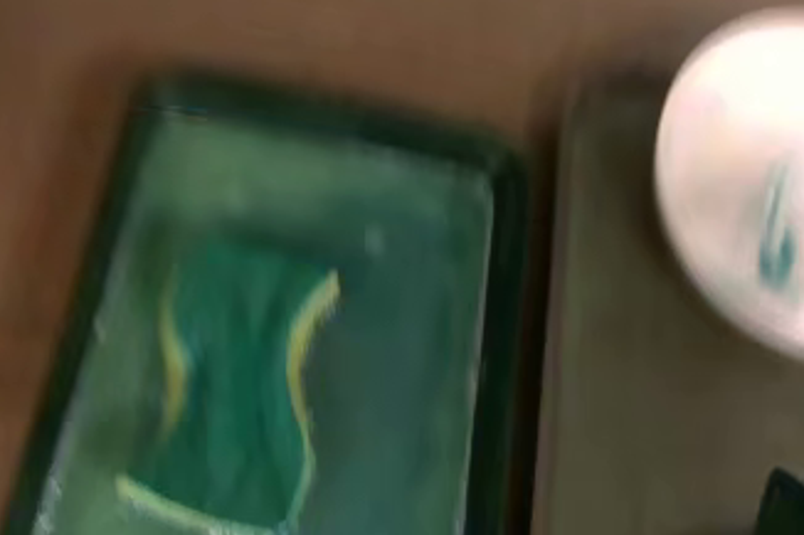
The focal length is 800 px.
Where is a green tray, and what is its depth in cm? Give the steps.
Location: (109, 284)
Endpoints: (54, 372), (510, 422)
Size in the image = √((510 − 54)² + (422 − 372)²) = 459 px
Physical size ≈ 20.5 cm
Distance from the camera = focal length × physical size / size in the image = 800 × 20.5 / 459 = 35.7 cm
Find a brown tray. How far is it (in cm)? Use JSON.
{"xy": [588, 405], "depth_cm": 38.4}
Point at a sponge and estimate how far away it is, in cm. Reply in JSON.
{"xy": [235, 383], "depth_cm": 33.1}
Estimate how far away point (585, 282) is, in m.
0.41
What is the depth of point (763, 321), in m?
0.41
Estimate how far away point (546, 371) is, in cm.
38.7
